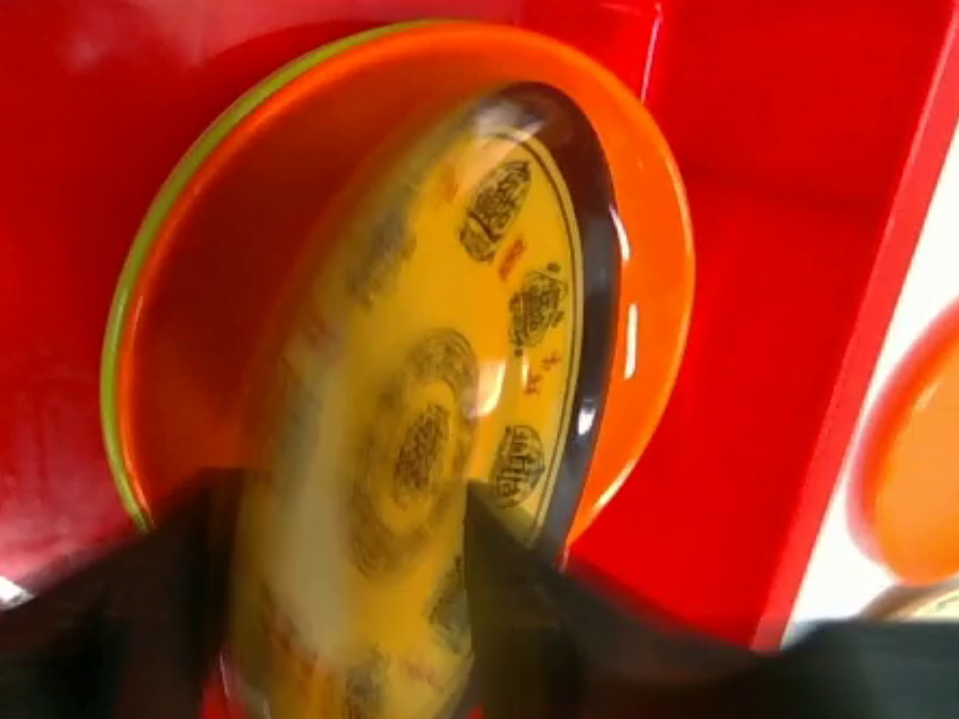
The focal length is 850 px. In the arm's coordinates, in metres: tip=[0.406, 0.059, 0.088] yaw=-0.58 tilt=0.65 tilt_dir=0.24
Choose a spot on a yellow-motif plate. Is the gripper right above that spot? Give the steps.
Yellow-motif plate: pixel (446, 359)
Going straight down, the gripper lands at: (341, 493)
Offset right in the picture ≈ 0.014 m
Offset up in the picture ≈ 0.027 m
Picture right, in the arm's axes = (cos(yaw), sin(yaw)) = (cos(-0.58), sin(-0.58)) = (0.836, -0.548)
Picture up, in the arm's axes = (-sin(yaw), cos(yaw)) = (0.548, 0.836)
Move = offset right · picture right + offset up · picture up = 0.014 · (0.836, -0.548) + 0.027 · (0.548, 0.836) = (0.026, 0.015) m
Goal = tip + move = (0.406, 0.059) + (0.026, 0.015) = (0.432, 0.074) m
Length of the move = √(0.026² + 0.015²) = 0.030 m
Lined up (within 0.02 m)? 0.030 ≥ 0.02, so no
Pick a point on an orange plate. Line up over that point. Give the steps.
Orange plate: pixel (230, 227)
Going straight down, the gripper lands at: (341, 493)
Offset right in the picture ≈ -0.006 m
Offset up in the picture ≈ 0.040 m
Picture right, in the arm's axes = (cos(yaw), sin(yaw)) = (cos(-0.58), sin(-0.58)) = (0.836, -0.548)
Picture up, in the arm's axes = (-sin(yaw), cos(yaw)) = (0.548, 0.836)
Move = offset right · picture right + offset up · picture up = -0.006 · (0.836, -0.548) + 0.040 · (0.548, 0.836) = (0.017, 0.037) m
Goal = tip + move = (0.406, 0.059) + (0.017, 0.037) = (0.423, 0.096) m
Length of the move = √(0.017² + 0.037²) = 0.041 m
Lined up to begin with (within 0.02 m)? 0.041 ≥ 0.02, so no
